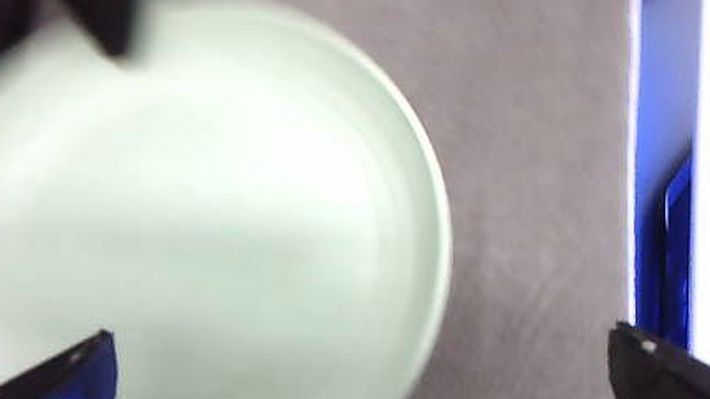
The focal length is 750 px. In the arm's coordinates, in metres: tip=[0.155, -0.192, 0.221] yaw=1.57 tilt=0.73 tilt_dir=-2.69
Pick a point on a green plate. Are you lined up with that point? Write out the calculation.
Green plate: at (222, 199)
Spot straight below the gripper: (547, 389)
Error right in the picture ≈ -0.117 m
Error up in the picture ≈ 0.078 m
Picture right, in the arm's axes = (cos(yaw), sin(yaw)) = (cos(1.57), sin(1.57)) = (0.001, 1.000)
Picture up, in the arm's axes = (-sin(yaw), cos(yaw)) = (-1.000, 0.001)
Move = error right * picture right + error up * picture up = -0.117 * (0.001, 1.000) + 0.078 * (-1.000, 0.001) = (-0.078, -0.117) m
Target = tip + move = (0.155, -0.192) + (-0.078, -0.117) = (0.077, -0.309) m
Distance to move = sqrt((-0.078)^2 + (-0.117)^2) = 0.141 m
Lined up (within 0.02 m)? 0.141 >= 0.02, so no
